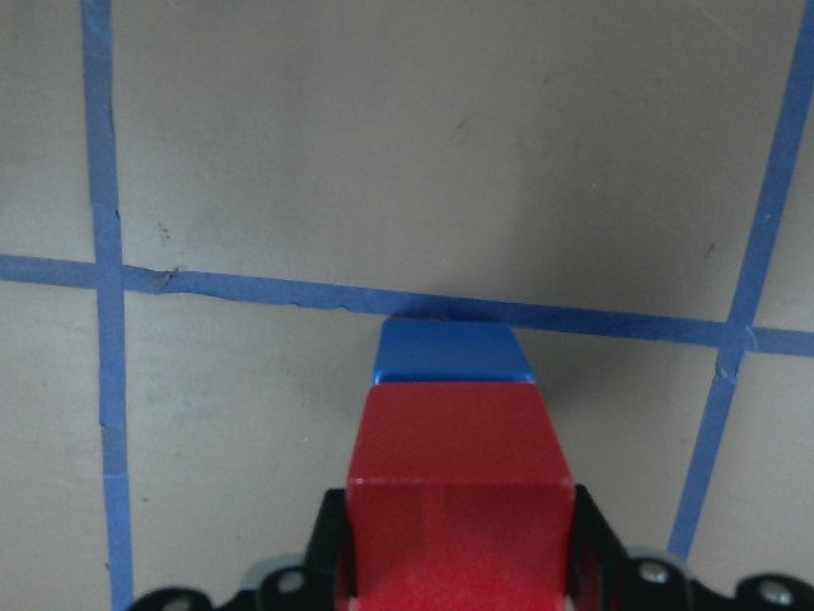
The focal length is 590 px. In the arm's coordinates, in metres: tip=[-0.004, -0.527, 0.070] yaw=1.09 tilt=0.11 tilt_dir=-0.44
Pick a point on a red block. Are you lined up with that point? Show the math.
Red block: pixel (462, 484)
Spot straight below the gripper: (453, 520)
Offset right in the image ≈ 0.000 m
Offset up in the image ≈ 0.028 m
Image right, in the arm's axes = (cos(yaw), sin(yaw)) = (cos(1.09), sin(1.09)) = (0.462, 0.887)
Image up, in the arm's axes = (-sin(yaw), cos(yaw)) = (-0.887, 0.462)
Move = offset right · image right + offset up · image up = 0.000 · (0.462, 0.887) + 0.028 · (-0.887, 0.462) = (-0.025, 0.013) m
Goal = tip + move = (-0.004, -0.527) + (-0.025, 0.013) = (-0.029, -0.514) m
Length of the move = √((-0.025)² + 0.013²) = 0.028 m
Lined up (within 0.02 m)? 0.028 ≥ 0.02, so no
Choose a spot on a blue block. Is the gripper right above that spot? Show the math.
Blue block: pixel (420, 350)
Spot straight below the gripper: (453, 520)
Offset right in the image ≈ -0.008 m
Offset up in the image ≈ 0.037 m
Image right, in the arm's axes = (cos(yaw), sin(yaw)) = (cos(1.09), sin(1.09)) = (0.462, 0.887)
Image up, in the arm's axes = (-sin(yaw), cos(yaw)) = (-0.887, 0.462)
Move = offset right · image right + offset up · image up = -0.008 · (0.462, 0.887) + 0.037 · (-0.887, 0.462) = (-0.037, 0.010) m
Goal = tip + move = (-0.004, -0.527) + (-0.037, 0.010) = (-0.041, -0.517) m
Length of the move = √((-0.037)² + 0.010²) = 0.038 m
Lined up (within 0.02 m)? 0.038 ≥ 0.02, so no
